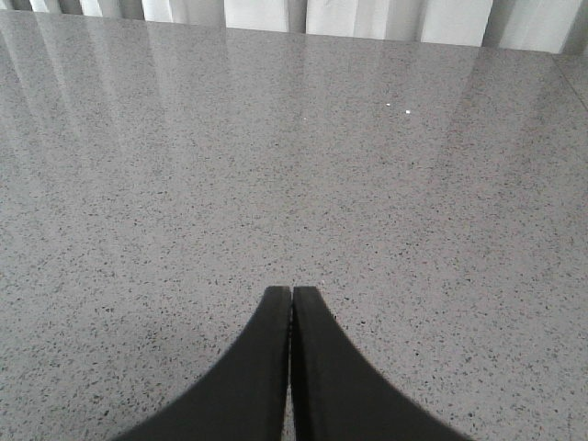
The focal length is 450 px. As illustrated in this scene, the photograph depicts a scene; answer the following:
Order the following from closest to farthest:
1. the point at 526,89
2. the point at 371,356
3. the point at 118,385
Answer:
the point at 118,385 < the point at 371,356 < the point at 526,89

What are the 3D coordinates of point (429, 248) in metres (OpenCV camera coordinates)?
(0.124, 0.035, 0.405)

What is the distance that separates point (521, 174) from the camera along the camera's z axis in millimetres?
486

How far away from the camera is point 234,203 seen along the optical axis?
0.440m

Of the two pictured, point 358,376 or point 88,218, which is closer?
point 358,376

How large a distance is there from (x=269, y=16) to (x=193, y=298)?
0.521 metres

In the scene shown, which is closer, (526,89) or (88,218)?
(88,218)

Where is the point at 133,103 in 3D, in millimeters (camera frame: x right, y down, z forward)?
(-193, -131, 559)

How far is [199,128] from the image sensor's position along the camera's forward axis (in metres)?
0.527

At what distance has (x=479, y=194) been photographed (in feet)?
1.510

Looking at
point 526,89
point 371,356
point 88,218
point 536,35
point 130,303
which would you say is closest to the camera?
point 371,356

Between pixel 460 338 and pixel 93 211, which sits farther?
pixel 93 211

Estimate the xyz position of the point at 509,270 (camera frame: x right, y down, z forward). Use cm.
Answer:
(18.7, 5.2, 39.0)

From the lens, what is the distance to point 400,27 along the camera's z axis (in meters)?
0.711

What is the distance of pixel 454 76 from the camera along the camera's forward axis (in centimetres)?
63.4

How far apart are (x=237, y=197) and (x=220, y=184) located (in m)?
0.028

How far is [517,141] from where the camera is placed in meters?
0.529

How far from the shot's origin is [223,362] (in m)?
0.078

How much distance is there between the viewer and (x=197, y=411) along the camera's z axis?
6.2 cm

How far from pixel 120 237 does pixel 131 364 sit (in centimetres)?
12.5

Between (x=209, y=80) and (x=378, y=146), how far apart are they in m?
0.249

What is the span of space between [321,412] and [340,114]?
519mm
